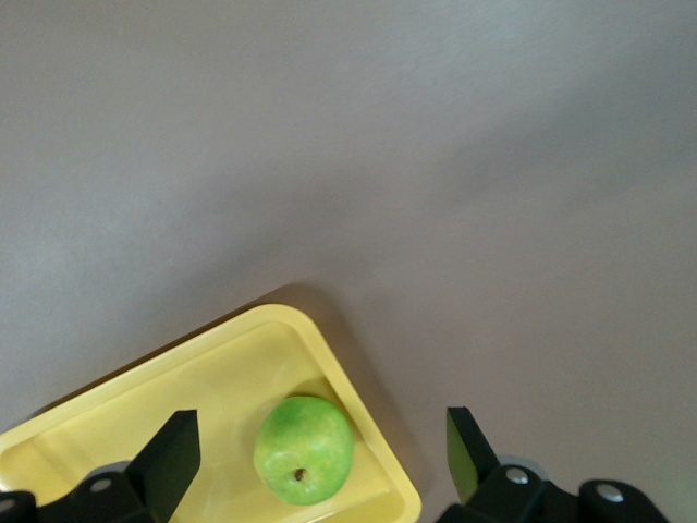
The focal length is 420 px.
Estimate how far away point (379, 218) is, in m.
0.331
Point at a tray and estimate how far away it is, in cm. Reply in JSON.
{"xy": [267, 354], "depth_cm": 36.5}
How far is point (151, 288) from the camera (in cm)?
34.9
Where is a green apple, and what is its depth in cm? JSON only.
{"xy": [303, 447], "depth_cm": 31.8}
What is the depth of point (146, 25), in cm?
28.9
